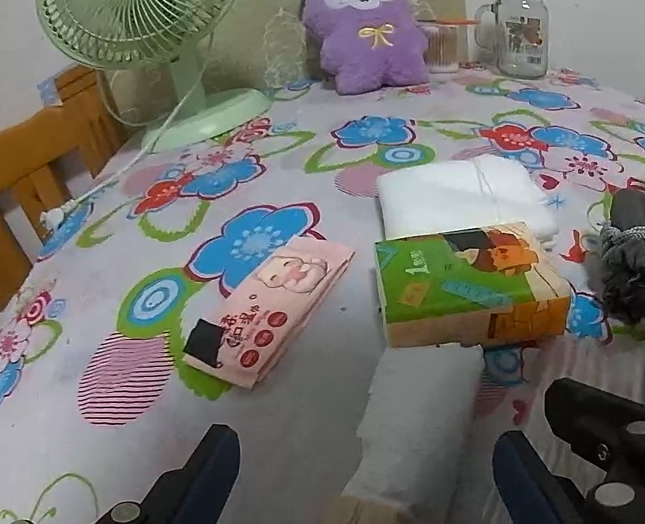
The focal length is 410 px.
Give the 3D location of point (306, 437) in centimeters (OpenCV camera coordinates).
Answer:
(-0.7, 6.1, 13.5)

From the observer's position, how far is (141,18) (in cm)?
31.6

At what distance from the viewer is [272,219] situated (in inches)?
10.09

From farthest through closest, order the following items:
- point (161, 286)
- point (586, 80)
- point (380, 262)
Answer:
point (586, 80)
point (161, 286)
point (380, 262)

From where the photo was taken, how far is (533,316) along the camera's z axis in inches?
5.28

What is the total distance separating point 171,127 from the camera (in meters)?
0.45

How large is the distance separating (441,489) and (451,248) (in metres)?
0.10

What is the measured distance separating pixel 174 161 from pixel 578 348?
39.4cm

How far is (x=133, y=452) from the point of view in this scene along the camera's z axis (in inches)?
5.54

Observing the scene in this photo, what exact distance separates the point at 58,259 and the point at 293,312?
24.0 centimetres

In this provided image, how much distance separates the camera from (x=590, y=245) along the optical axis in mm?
186

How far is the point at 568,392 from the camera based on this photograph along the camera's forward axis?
9.6 cm

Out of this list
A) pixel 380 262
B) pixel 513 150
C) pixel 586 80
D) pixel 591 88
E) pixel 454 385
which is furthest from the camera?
pixel 586 80

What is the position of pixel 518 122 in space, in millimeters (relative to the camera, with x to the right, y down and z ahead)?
(178, -136, 336)

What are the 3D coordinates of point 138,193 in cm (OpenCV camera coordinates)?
(-17.0, -6.7, 35.0)

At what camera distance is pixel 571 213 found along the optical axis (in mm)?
212

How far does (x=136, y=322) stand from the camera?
0.20 metres

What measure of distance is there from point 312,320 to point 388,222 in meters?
0.06

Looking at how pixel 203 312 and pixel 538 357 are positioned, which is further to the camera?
pixel 203 312

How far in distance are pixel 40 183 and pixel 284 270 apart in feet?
1.97

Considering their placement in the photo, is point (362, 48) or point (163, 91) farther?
point (163, 91)

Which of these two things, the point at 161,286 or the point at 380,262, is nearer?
the point at 380,262

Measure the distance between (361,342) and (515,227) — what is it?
85mm
